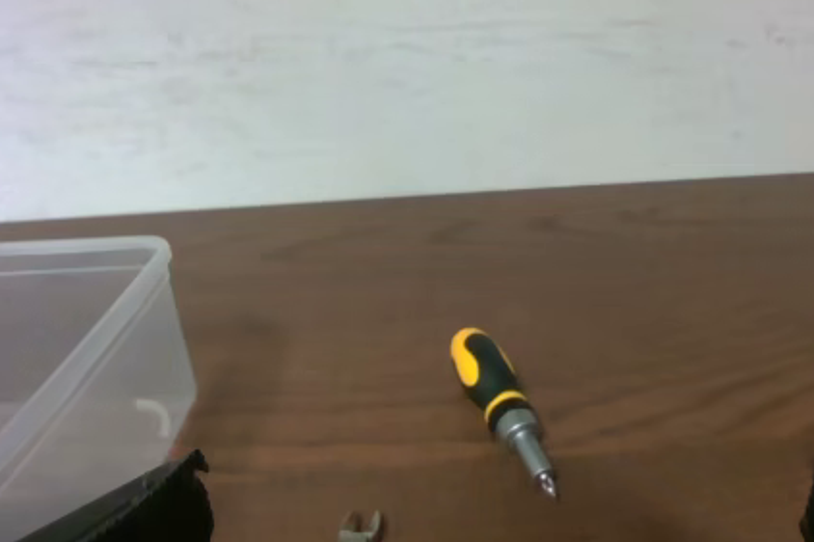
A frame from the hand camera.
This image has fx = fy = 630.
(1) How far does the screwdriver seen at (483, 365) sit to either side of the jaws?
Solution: 0.5 in left
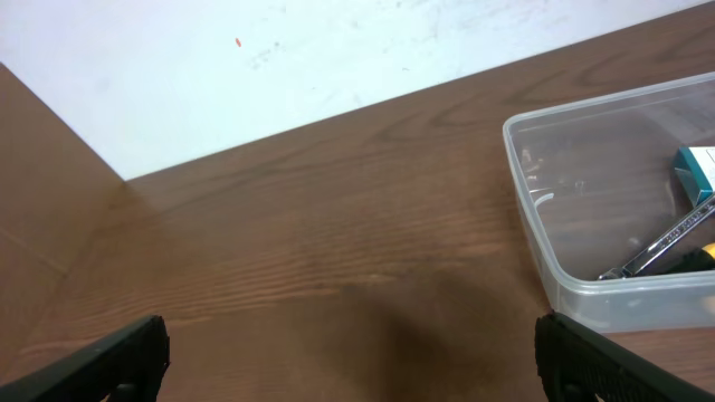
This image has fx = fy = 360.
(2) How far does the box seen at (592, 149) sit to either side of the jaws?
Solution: 9.3 in right
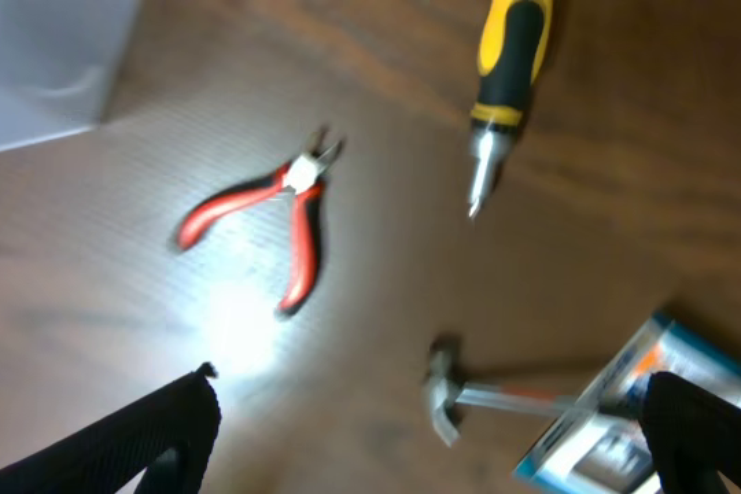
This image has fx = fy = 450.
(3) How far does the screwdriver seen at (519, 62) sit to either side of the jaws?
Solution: 1.6 in right
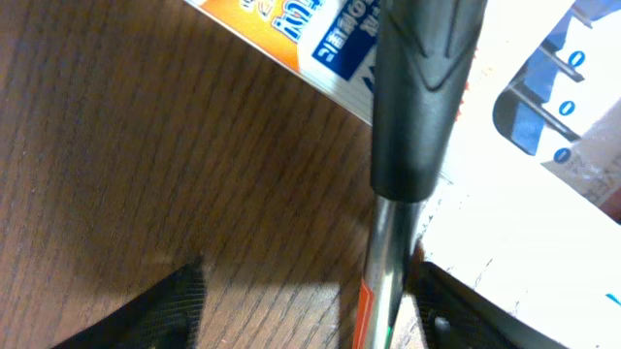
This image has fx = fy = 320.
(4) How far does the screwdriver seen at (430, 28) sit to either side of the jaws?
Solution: 0.7 in right
